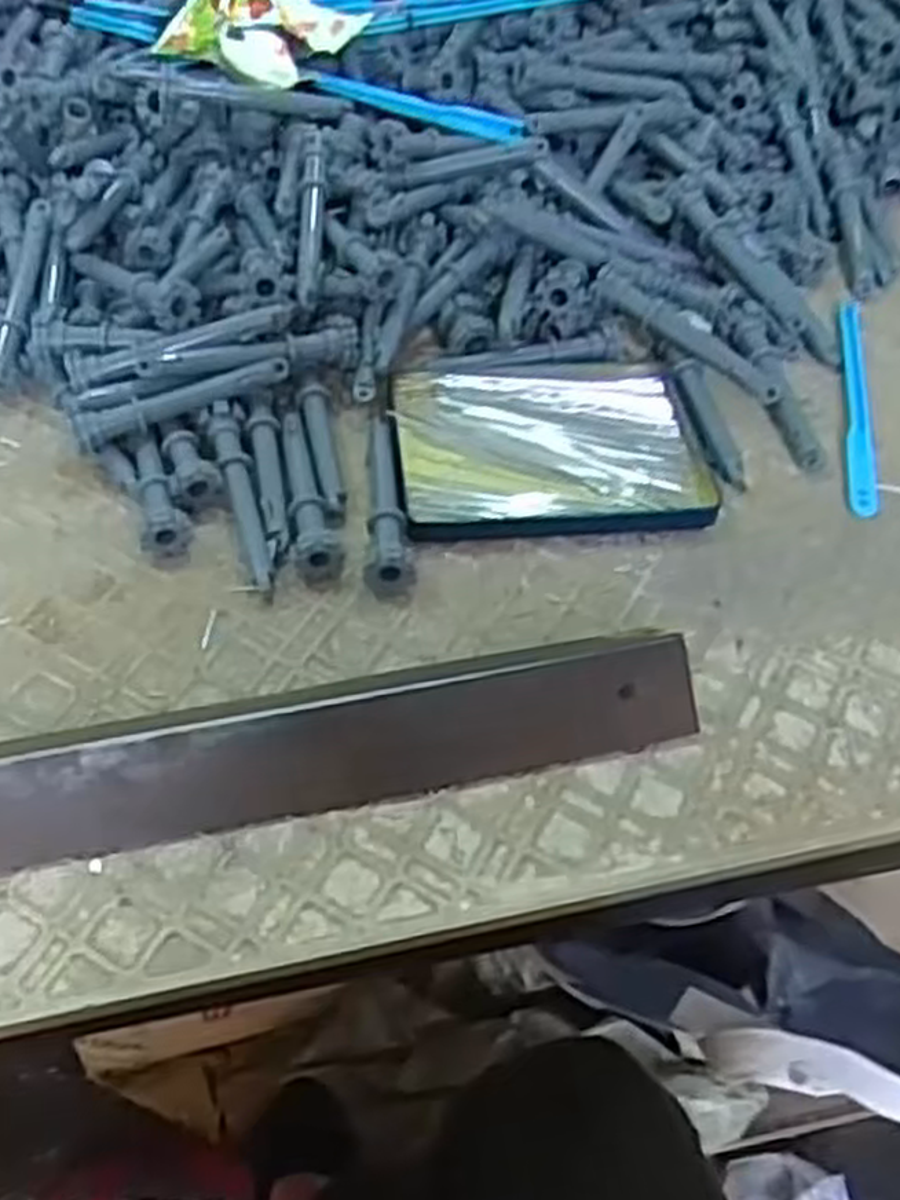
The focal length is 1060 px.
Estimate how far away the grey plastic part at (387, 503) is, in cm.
43.1
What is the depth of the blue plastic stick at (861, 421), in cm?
48.1
